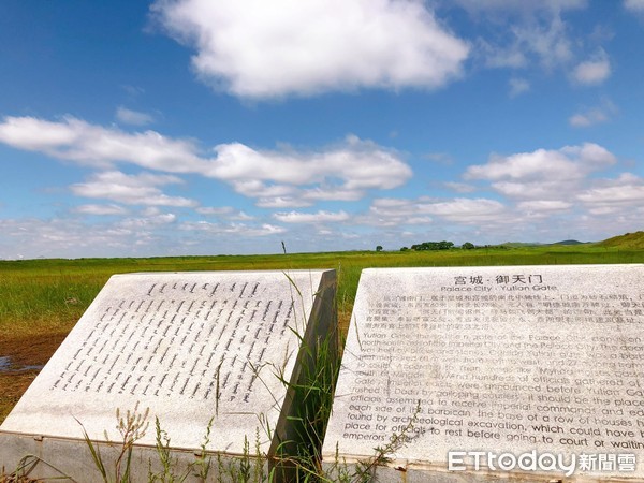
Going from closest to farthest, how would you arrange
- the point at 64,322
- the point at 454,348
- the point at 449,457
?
the point at 449,457 < the point at 454,348 < the point at 64,322

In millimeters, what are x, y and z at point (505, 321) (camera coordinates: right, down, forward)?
(1163, 508, 3094)

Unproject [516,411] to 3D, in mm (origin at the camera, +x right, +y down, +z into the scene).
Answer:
(1039, 907, 2598)

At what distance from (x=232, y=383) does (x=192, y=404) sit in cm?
26

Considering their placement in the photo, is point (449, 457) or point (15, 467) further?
point (15, 467)

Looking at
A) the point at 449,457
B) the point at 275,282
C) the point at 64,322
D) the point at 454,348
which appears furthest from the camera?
the point at 64,322

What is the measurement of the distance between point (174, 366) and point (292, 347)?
816 millimetres

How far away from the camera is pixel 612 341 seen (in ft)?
9.50

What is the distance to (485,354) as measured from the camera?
2.92m

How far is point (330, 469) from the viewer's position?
8.36ft

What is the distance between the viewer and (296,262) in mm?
24641

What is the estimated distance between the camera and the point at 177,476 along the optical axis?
2.73m

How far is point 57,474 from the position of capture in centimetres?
303

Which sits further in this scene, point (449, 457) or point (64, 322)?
point (64, 322)

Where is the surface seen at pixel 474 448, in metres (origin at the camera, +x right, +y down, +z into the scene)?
(0.78, 1.05, 2.47)

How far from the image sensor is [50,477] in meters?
3.02

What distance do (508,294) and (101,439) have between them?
8.96 feet

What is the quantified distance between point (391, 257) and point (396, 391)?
25.6m

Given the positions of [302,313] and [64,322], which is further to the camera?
[64,322]

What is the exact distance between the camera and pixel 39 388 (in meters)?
3.42

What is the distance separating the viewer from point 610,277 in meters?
3.26

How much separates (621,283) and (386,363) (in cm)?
167

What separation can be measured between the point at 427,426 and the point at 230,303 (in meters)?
1.69
